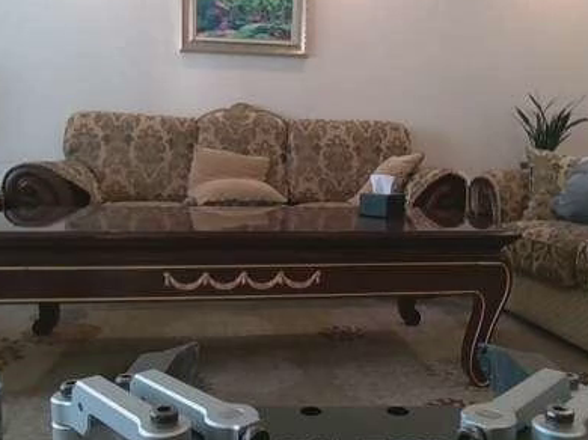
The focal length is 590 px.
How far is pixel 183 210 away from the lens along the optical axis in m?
2.32

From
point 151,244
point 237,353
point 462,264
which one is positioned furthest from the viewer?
point 237,353

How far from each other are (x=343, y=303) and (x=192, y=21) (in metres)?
2.08

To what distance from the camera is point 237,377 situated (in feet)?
6.47

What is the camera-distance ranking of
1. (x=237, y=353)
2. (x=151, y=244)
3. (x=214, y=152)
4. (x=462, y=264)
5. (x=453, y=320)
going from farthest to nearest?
(x=214, y=152) > (x=453, y=320) > (x=237, y=353) > (x=462, y=264) > (x=151, y=244)

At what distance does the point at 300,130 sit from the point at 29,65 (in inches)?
67.50

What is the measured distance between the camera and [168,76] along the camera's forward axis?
3.76 m

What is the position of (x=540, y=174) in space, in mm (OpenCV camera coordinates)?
(1142, -213, 2696)

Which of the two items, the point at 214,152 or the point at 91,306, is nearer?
the point at 91,306

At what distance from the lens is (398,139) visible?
3.66m

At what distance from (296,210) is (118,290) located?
0.88 meters

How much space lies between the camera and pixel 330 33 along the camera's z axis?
385.2cm

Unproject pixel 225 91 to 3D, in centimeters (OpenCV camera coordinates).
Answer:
(-43.9, -83.0, 381.2)

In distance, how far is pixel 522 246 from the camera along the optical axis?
7.937 ft

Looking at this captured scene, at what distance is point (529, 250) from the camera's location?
2.36 meters

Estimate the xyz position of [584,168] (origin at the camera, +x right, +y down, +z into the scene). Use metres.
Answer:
(1.181, -0.212, 2.358)

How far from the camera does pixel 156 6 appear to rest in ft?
12.16

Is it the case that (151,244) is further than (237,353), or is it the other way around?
(237,353)

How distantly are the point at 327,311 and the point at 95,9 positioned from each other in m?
2.42

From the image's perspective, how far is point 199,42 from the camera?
3756 mm

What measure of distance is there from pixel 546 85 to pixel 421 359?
8.942 feet

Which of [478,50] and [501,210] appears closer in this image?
[501,210]

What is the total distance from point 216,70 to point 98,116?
0.80 metres
